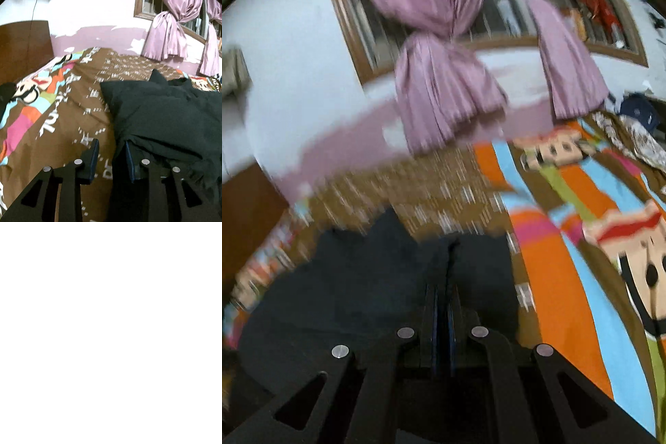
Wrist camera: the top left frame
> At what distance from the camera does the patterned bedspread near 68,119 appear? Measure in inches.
8.4
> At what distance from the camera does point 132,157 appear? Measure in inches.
3.2
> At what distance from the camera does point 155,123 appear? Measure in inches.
5.4
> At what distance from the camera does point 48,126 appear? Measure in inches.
8.1
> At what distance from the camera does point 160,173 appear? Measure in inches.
2.4
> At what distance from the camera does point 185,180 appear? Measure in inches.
1.8
